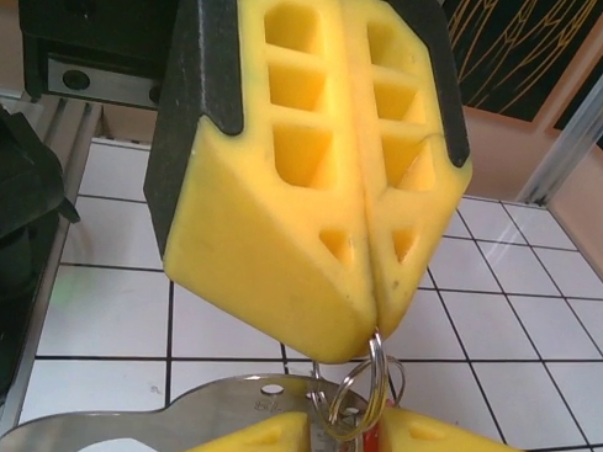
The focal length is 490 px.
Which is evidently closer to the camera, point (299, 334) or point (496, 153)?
point (299, 334)

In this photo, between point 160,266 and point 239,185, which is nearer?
point 239,185

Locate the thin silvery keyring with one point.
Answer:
[368, 381]

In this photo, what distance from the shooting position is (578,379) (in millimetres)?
515

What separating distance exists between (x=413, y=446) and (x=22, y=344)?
0.394m

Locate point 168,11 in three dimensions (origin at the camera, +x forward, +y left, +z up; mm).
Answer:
(109, 28, 46)

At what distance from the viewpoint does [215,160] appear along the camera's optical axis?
7.0 centimetres

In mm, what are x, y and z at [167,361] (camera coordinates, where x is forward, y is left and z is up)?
(405, 111, -113)

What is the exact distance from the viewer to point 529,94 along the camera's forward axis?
29.14 inches

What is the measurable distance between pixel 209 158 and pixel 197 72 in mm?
14

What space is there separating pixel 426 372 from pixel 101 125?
0.499m

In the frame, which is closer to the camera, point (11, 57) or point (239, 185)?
point (239, 185)

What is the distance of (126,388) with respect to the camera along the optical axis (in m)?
0.378

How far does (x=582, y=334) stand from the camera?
0.576m

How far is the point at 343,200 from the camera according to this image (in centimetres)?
7.6

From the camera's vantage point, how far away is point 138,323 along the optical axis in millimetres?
426

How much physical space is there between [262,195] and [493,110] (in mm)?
764

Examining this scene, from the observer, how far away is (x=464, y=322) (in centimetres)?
53.6
